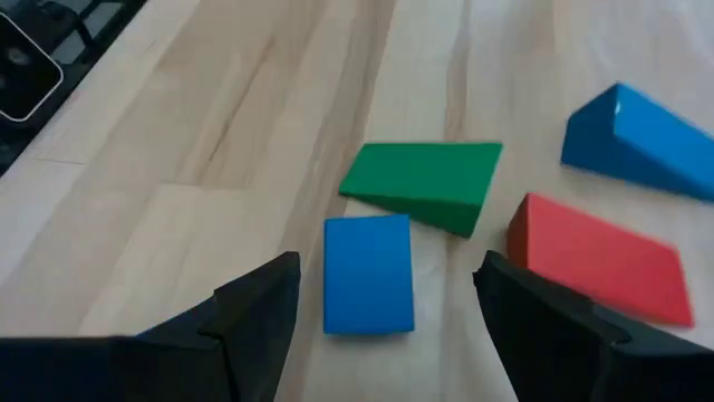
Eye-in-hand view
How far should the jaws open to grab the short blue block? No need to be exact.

0.03 m

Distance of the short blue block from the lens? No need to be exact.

0.12 m

